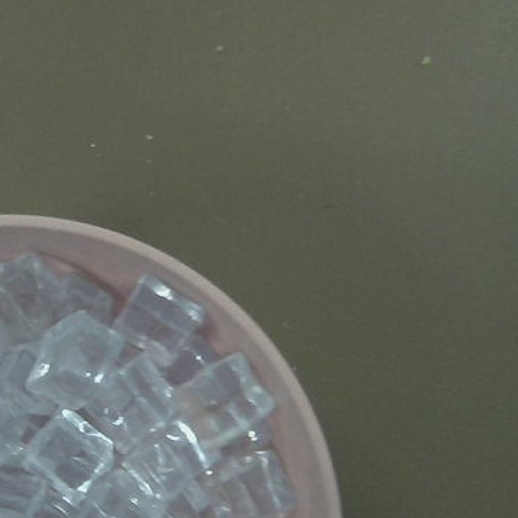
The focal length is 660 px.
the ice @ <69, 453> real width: 0.025 m
